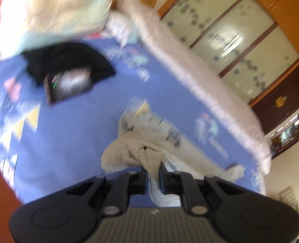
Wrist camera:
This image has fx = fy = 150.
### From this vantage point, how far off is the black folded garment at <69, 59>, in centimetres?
Around 35.5 cm.

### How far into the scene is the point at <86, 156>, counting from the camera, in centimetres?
29.5 cm or so.

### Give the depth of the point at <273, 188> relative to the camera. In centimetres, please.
136.4 cm from the camera.

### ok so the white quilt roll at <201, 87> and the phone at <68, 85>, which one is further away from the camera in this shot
I'd go with the white quilt roll.

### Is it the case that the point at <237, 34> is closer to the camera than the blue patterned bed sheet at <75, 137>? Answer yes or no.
no

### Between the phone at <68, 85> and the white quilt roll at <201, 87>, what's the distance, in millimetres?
~809 mm

